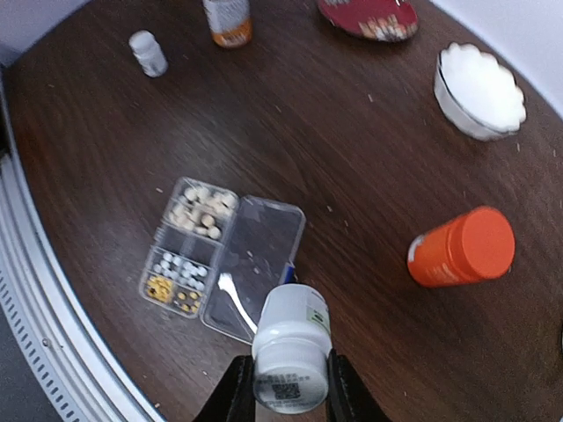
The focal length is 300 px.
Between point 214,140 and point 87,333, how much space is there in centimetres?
26.1

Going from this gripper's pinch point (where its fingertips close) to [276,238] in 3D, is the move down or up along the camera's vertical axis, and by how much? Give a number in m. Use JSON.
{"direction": "up", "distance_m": 0.025}

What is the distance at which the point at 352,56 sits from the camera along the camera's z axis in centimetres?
35.6

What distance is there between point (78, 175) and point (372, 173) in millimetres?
351

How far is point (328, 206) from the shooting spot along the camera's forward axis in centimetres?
29.8

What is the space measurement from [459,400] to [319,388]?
281mm

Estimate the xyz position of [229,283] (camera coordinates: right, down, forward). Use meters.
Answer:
(-0.054, 0.072, 0.276)

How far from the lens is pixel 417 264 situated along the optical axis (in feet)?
0.830

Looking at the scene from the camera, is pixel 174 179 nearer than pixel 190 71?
Yes

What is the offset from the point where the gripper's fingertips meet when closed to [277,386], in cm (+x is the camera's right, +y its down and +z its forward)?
(-0.4, 0.0, -1.1)

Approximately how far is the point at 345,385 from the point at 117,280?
28.4 centimetres

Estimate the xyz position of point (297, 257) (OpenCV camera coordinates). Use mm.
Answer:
(11, 46, 284)

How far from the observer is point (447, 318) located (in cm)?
26.4

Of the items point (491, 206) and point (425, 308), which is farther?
point (491, 206)

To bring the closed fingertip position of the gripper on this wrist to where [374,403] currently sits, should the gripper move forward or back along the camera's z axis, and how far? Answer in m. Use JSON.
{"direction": "back", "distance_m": 0.031}

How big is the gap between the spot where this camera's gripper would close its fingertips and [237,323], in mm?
188

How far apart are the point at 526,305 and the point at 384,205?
224 mm

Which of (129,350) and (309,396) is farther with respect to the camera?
(129,350)

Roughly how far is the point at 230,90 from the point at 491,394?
0.476 m

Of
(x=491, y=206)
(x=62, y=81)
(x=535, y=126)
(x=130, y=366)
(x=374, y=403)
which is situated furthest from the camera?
(x=62, y=81)

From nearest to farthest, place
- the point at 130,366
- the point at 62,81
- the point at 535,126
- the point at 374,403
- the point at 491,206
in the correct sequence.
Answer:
the point at 374,403, the point at 130,366, the point at 491,206, the point at 535,126, the point at 62,81

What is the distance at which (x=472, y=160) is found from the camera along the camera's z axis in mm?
314

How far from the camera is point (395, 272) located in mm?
279

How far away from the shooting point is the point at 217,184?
30.5 cm

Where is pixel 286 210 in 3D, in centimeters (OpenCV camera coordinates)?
(0.0, 0.2, 29.6)

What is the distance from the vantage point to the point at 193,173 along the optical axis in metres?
0.308

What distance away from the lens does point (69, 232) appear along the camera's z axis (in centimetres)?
28.9
